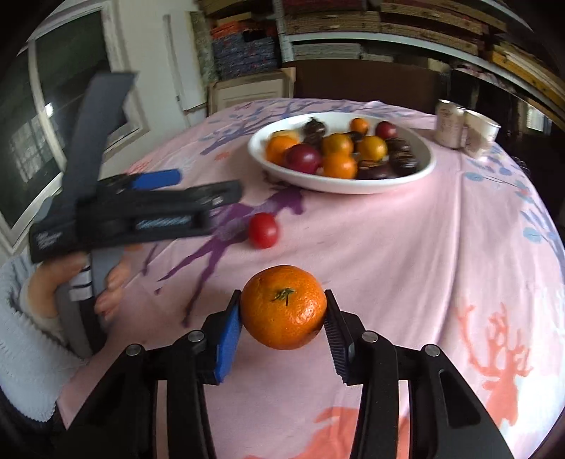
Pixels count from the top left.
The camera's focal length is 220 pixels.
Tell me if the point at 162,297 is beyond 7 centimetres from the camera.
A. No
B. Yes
B

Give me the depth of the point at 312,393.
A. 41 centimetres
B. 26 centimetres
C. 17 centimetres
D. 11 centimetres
D

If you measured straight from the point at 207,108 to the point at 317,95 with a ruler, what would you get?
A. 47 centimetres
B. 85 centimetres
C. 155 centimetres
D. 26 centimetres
B

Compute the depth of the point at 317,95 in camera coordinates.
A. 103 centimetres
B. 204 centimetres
A

